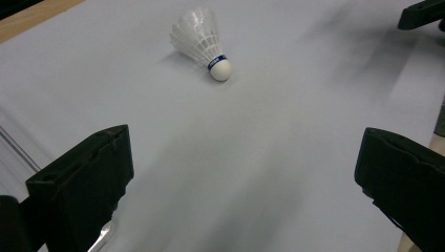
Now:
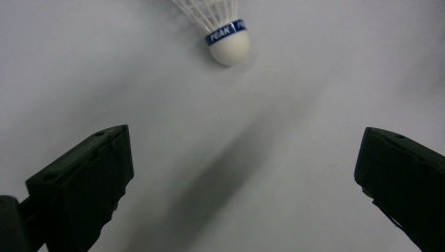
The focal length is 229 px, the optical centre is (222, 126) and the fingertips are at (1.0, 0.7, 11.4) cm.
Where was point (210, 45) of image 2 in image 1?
[210, 69]
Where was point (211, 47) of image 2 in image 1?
[210, 70]
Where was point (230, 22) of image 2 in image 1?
[218, 56]
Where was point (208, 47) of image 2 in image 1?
[209, 71]
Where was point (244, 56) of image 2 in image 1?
[230, 74]
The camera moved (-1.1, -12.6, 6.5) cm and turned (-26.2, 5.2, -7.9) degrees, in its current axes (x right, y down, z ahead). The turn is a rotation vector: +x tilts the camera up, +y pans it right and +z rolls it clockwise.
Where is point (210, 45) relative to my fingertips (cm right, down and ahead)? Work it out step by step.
Same point in image 1: (210, 69)
Lens distortion: small
Corrected for the turn = (210, 69) rotated by (26.2, -5.2, 7.9) degrees = (201, -72)
Shift in y = -72 - 45 = -117 px
Pixels from centre = -72 - 126 = -198 px
Depth = (focal length * move down - pixels from centre * move ahead) / shift = (229 * (-12.6) - (-198) * 6.5) / (-117) = (-2885.4 - (-1287)) / (-117) = -1598.4 / (-117) = 13.7 cm
Right of the camera = (x - centre x) * depth / focal length = (210 - 222) * 13.7 / 229 = -0.7 cm
Down from the camera = (y - centre y) * depth / focal length = (45 - 126) * 13.7 / 229 = -4.8 cm
Offset = (right, down, depth) - fingertips = (-0.7, -4.8, 13.7) - (1.0, 0.7, 11.4) = (-1.7, -5.5, 2.3) cm
Between the fingers? no
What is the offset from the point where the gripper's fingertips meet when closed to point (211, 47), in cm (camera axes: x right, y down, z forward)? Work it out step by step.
Same point in image 1: (210, 70)
Lens distortion: small
Corrected for the turn = (210, 70) rotated by (26.2, -5.2, 7.9) degrees = (201, -70)
Shift in y = -70 - 47 = -117 px
Pixels from centre = -70 - 126 = -196 px
Depth = (focal length * move down - pixels from centre * move ahead) / shift = (229 * (-12.6) - (-196) * 6.5) / (-117) = (-2885.4 - (-1274)) / (-117) = -1611.4 / (-117) = 13.8 cm
Right of the camera = (x - centre x) * depth / focal length = (211 - 222) * 13.8 / 229 = -0.7 cm
Down from the camera = (y - centre y) * depth / focal length = (47 - 126) * 13.8 / 229 = -4.8 cm
Offset = (right, down, depth) - fingertips = (-0.7, -4.8, 13.8) - (1.0, 0.7, 11.4) = (-1.7, -5.5, 2.4) cm
Between the fingers? no
